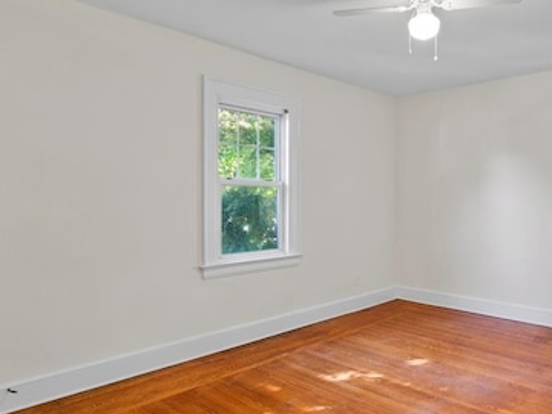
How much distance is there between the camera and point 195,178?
3.72m

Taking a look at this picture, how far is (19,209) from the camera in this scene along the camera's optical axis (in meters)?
2.95

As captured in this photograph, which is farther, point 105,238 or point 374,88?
point 374,88

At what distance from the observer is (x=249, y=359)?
3.66 m

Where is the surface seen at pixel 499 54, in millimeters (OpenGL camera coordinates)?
(1954, 1337, -3691)

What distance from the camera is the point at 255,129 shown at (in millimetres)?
4220

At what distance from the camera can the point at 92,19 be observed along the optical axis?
3189 millimetres

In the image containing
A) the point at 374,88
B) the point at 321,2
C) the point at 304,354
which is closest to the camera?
the point at 321,2

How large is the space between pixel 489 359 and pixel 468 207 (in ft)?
6.22

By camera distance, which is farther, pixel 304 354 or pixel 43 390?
pixel 304 354

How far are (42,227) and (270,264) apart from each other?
74.1 inches

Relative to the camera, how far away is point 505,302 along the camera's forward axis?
4.48 meters

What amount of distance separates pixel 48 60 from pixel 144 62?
63cm

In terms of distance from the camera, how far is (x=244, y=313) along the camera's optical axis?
4.06 metres

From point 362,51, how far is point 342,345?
8.35ft

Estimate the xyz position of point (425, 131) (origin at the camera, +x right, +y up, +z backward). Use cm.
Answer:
(180, 91, -520)

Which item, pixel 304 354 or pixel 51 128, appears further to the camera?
pixel 304 354

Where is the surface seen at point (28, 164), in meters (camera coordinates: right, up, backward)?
(-1.48, 0.26, -2.98)

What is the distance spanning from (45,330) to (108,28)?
202cm

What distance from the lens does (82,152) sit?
10.4 feet

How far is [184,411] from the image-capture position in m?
2.84

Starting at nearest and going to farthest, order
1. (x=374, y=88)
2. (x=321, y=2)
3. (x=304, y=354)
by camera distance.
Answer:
(x=321, y=2)
(x=304, y=354)
(x=374, y=88)

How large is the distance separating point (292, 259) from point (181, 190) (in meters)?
1.33
